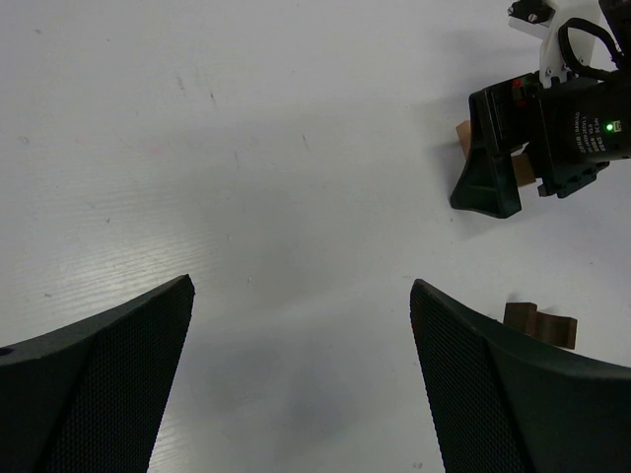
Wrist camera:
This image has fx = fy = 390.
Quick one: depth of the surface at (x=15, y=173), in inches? 10.8 in
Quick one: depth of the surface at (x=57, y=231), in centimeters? 27.6 cm
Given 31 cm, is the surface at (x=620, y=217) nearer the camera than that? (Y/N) N
